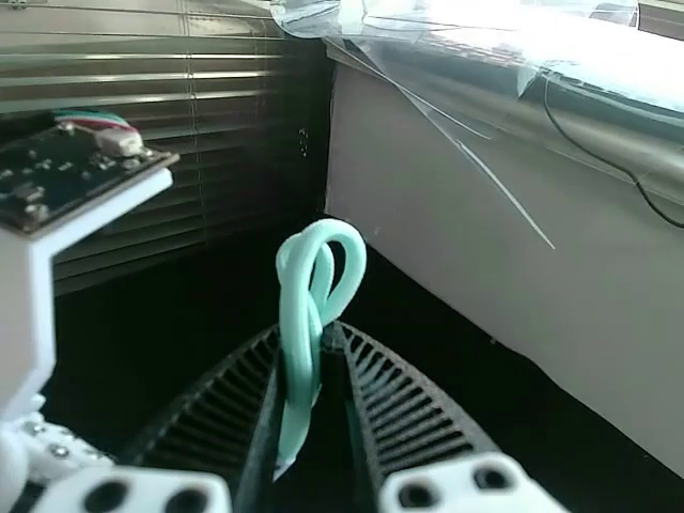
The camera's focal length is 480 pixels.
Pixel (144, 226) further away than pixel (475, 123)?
yes
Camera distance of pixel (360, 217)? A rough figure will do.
73 centimeters
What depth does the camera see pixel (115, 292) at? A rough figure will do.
60 centimeters
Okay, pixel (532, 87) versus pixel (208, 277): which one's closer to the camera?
pixel (532, 87)
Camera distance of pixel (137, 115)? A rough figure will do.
56 centimeters
